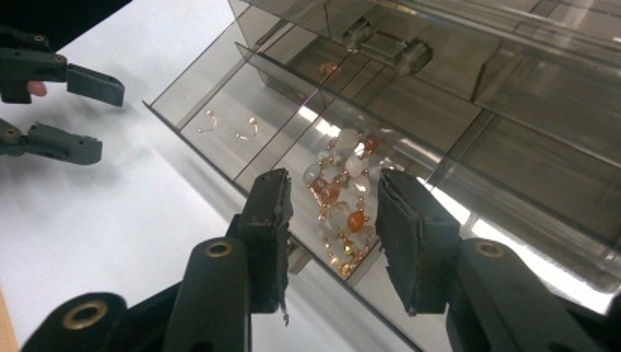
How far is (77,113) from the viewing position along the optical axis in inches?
11.32

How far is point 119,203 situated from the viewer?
9.06 inches

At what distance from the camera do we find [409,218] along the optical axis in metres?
0.076

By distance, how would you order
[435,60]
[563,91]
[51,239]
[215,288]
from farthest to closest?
[51,239], [435,60], [563,91], [215,288]

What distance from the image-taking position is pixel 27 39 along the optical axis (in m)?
0.234

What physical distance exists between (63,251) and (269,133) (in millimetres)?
163

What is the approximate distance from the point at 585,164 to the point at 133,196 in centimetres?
27.7

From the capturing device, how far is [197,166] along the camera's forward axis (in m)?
0.232

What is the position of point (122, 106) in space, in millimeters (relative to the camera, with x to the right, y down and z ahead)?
(-163, -61, 281)

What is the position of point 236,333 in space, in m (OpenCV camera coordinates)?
(-0.011, 0.024, 0.049)

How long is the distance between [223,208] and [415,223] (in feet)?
0.522

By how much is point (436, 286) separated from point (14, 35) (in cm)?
30.9

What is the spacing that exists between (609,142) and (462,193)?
0.084m

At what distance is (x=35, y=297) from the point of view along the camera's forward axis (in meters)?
0.207

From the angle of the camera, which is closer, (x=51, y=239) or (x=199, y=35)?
(x=51, y=239)

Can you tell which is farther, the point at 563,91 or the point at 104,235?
the point at 104,235

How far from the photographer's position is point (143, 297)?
193 mm

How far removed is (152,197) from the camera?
227mm

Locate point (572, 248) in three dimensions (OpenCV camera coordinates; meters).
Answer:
(0.123, 0.034, 0.154)

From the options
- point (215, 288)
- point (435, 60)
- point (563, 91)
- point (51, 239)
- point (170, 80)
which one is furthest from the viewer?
point (170, 80)

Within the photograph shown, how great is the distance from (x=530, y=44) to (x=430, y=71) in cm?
3.7

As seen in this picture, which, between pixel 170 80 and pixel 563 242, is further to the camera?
pixel 170 80

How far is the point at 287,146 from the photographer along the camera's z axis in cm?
22.3
